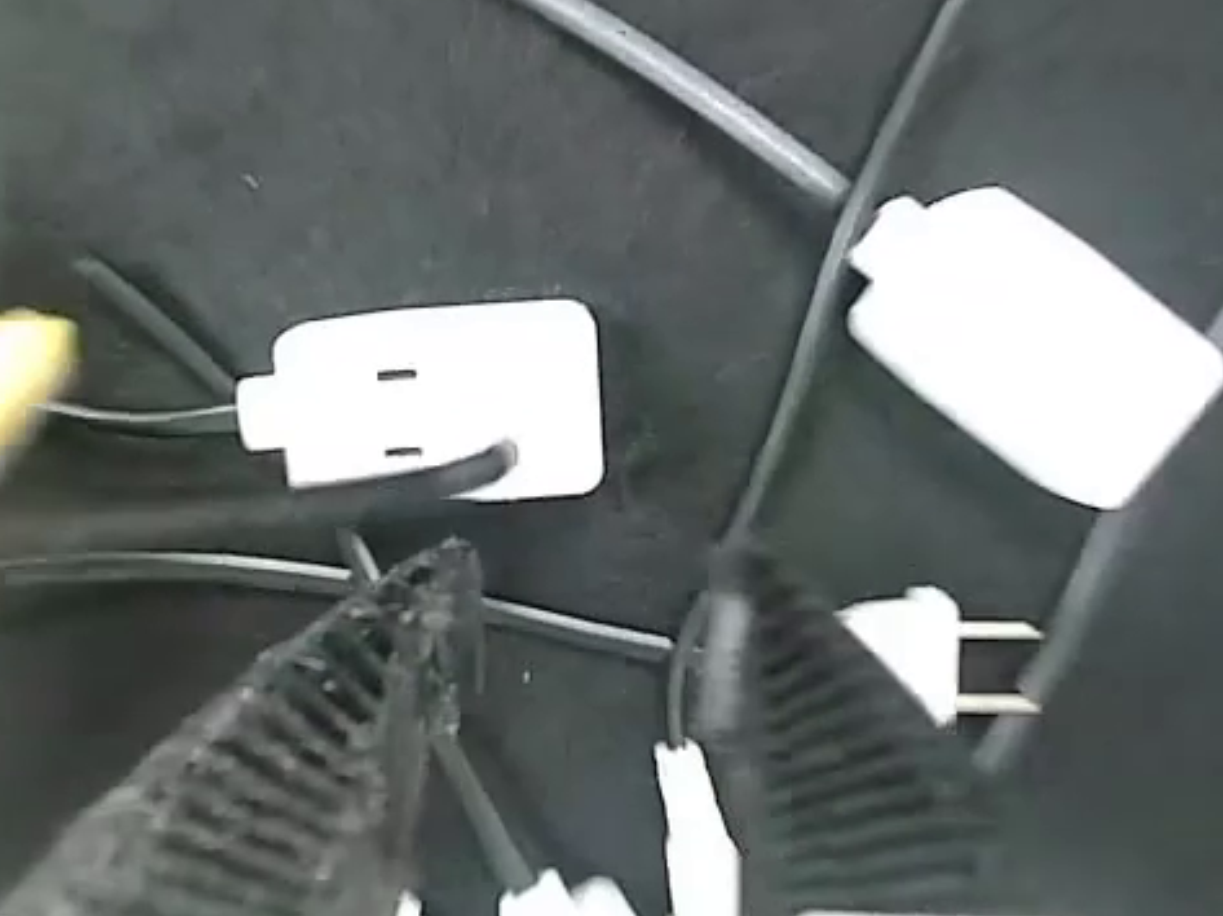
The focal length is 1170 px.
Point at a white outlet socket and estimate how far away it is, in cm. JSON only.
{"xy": [443, 397], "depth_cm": 18.1}
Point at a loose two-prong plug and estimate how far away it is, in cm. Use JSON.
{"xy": [926, 648], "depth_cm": 19.9}
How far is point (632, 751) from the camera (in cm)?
21.2
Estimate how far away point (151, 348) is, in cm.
20.2
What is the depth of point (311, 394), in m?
0.181
